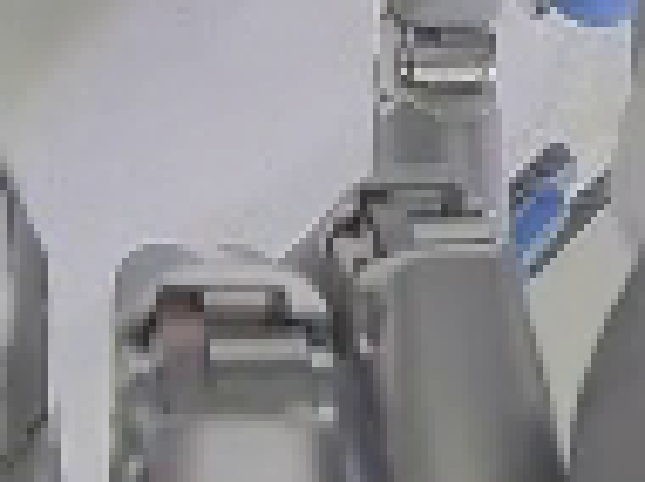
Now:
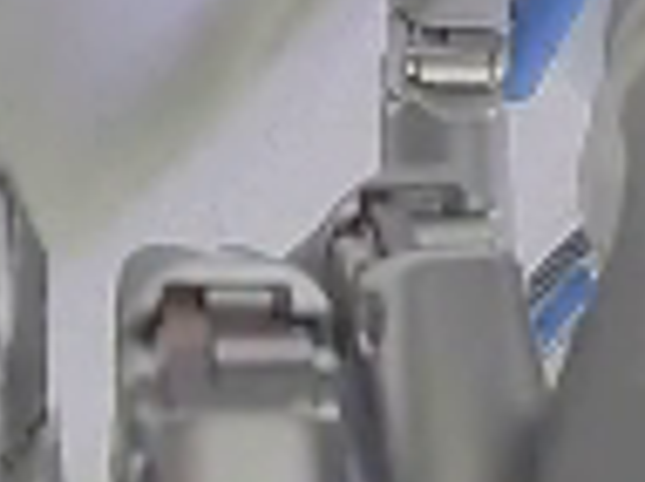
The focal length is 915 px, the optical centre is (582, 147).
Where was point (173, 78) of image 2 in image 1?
[149, 1]
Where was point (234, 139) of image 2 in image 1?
[208, 58]
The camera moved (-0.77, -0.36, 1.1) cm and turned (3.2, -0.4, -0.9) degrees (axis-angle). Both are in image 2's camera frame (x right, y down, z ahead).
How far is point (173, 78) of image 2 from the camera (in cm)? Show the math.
In image 1: (149, 1)
Lens distortion: too large to triangulate
Depth by eye ≈ 11.3 cm
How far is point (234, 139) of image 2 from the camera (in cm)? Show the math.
In image 1: (208, 58)
Lens distortion: too large to triangulate
Depth by eye ≈ 13.3 cm
